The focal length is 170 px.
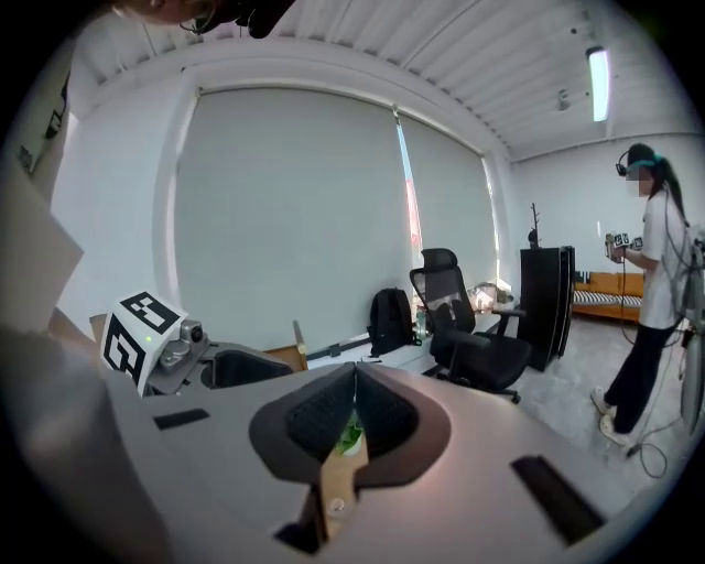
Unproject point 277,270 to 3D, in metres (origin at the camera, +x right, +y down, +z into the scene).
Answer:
(-0.493, -0.069, 1.007)

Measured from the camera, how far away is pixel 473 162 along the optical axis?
6.031 feet

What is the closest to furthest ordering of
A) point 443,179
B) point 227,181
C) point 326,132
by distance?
point 227,181
point 326,132
point 443,179

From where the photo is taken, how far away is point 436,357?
1033mm

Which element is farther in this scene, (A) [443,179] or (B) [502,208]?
(B) [502,208]

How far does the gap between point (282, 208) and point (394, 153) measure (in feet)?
3.741

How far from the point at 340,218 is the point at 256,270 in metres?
0.673

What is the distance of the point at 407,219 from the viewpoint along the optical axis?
1.387 m

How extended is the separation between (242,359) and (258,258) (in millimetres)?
939

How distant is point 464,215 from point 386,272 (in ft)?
4.410

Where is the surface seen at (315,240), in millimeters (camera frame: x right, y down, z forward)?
(-261, -274, 1093)

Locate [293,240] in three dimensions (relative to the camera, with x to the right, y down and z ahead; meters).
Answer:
(-0.396, -0.265, 1.035)

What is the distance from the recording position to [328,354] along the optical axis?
1226 millimetres

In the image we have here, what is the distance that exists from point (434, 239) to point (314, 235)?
1141 millimetres

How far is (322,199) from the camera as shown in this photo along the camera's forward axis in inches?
42.76

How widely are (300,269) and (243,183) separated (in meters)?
0.685

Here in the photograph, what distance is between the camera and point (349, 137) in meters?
1.120

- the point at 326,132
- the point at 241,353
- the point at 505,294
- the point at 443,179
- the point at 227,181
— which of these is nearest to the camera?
the point at 241,353

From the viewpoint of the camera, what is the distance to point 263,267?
97.2 centimetres

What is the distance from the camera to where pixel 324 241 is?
3.666ft

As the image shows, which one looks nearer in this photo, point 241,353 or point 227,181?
point 241,353

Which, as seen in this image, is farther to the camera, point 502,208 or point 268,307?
point 502,208

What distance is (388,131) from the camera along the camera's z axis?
1.256 m
